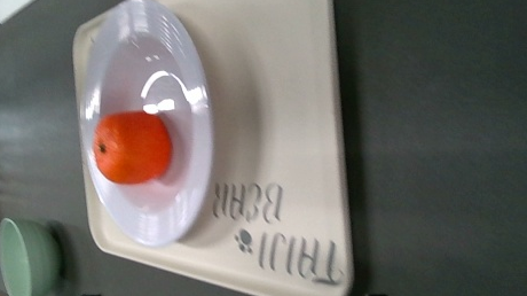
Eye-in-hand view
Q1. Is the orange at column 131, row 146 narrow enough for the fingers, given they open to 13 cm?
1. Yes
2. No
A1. 1

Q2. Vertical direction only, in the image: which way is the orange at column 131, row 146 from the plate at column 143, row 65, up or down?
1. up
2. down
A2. 2

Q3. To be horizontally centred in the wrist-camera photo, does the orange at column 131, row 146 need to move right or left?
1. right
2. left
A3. 1

